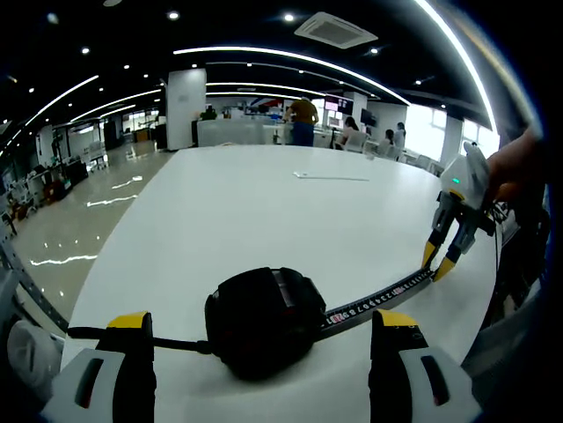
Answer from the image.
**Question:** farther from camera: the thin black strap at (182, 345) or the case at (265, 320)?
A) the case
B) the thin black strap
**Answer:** B) the thin black strap

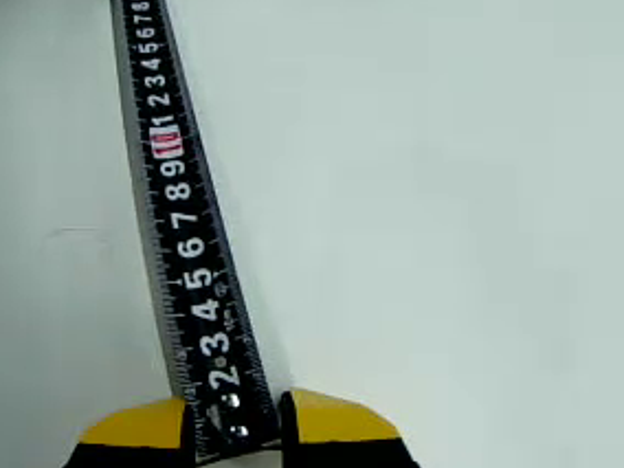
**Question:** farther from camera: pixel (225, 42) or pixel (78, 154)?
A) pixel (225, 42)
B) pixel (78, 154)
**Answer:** A) pixel (225, 42)

